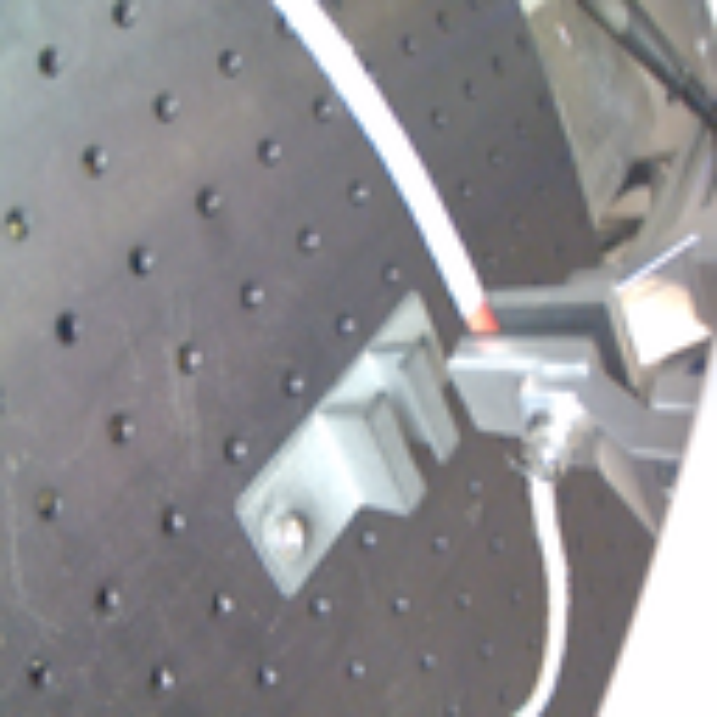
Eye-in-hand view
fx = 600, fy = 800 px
Find the real distance, not the image one, between the spot at (215, 305) and the grey clip @ (361, 456).
Best guess: 0.056 meters.
depth of the grey clip @ (361, 456)
0.182 meters or so.
Please determine how far apart the spot at (439, 277) and the spot at (36, 98) are.
About 0.149 meters apart.
Depth to the spot at (215, 305), please.
0.171 meters from the camera.
Is the spot at (36, 98) or the spot at (512, 557) the nearer one?
The spot at (36, 98) is closest.
Answer this for the image: the spot at (652, 70) closer to the camera than the spot at (176, 585)?
no
What's the range from the camera to the spot at (439, 277)?
About 0.226 meters from the camera.
I want to know how far the spot at (490, 221) is from the camera.
0.245 meters from the camera.
